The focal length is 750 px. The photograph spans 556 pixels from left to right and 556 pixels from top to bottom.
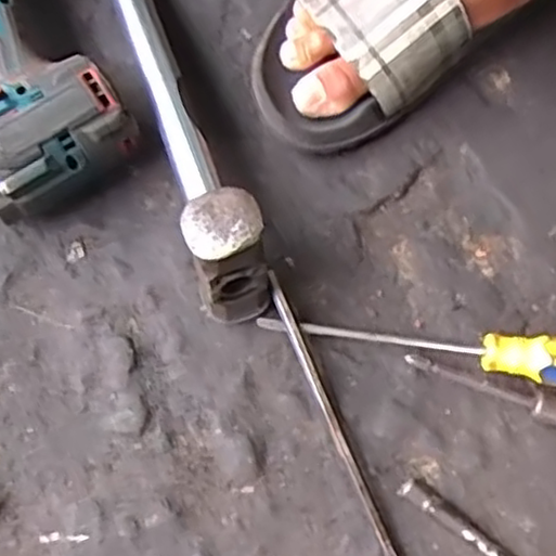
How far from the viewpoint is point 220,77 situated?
0.519 meters

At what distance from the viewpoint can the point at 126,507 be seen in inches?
17.45

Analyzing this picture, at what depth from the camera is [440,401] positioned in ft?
1.537

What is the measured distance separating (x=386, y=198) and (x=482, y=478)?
0.189 meters

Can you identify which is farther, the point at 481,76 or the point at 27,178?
the point at 481,76

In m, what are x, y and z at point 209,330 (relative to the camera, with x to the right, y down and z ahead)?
(-0.044, 0.033, 0.472)

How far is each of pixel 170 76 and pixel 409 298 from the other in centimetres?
20.7

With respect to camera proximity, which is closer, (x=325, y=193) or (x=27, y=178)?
(x=27, y=178)

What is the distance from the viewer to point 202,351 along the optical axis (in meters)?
0.469

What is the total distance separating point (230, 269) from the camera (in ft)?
1.320

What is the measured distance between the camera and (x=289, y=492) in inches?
17.80

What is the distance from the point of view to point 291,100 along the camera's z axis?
1.632ft

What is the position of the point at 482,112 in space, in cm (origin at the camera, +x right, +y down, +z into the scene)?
(14.2, -11.5, 53.4)

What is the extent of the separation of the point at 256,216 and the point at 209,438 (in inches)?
5.90

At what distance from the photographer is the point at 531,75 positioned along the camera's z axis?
0.544 metres

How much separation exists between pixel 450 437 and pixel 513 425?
40 mm

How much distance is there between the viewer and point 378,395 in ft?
1.530

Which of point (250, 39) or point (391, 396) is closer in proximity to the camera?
point (391, 396)

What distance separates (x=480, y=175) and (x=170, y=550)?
31.9cm

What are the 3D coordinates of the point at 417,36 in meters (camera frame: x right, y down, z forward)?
(0.086, -0.149, 0.477)

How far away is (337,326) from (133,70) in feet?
0.754
